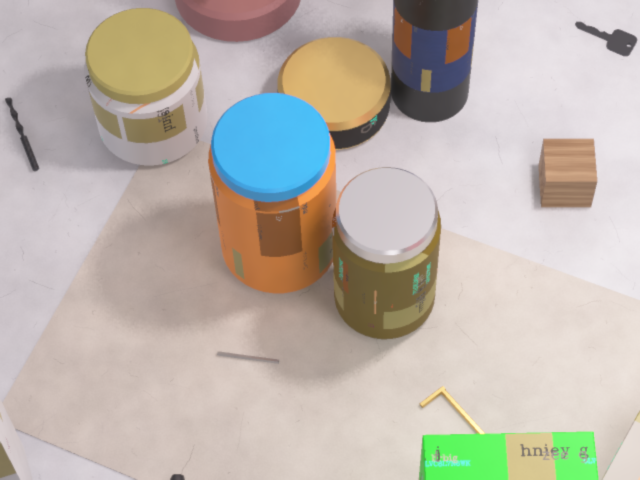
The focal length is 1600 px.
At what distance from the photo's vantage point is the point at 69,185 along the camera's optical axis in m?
1.20

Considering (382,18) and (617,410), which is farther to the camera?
(382,18)

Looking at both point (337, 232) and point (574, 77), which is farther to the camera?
point (574, 77)

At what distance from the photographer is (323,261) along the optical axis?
3.700 ft

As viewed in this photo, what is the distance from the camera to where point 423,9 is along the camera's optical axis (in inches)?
43.17

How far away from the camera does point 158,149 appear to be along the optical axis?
117.5 centimetres

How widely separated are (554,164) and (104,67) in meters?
0.33

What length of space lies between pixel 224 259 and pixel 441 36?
222mm

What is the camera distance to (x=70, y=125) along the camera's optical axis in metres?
1.22

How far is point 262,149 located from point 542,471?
0.29m

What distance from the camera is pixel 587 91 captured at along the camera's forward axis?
122.6 cm

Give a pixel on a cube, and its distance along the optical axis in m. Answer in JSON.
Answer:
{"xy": [567, 172], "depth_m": 1.147}

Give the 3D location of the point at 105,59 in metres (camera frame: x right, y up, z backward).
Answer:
(-0.152, 0.128, -1.132)

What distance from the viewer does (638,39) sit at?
1.25 metres

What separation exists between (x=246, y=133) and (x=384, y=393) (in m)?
0.21

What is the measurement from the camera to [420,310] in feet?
3.61

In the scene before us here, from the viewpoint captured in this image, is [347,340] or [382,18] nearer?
[347,340]

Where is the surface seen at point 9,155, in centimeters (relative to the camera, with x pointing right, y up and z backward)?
(-23.5, 6.4, -120.9)
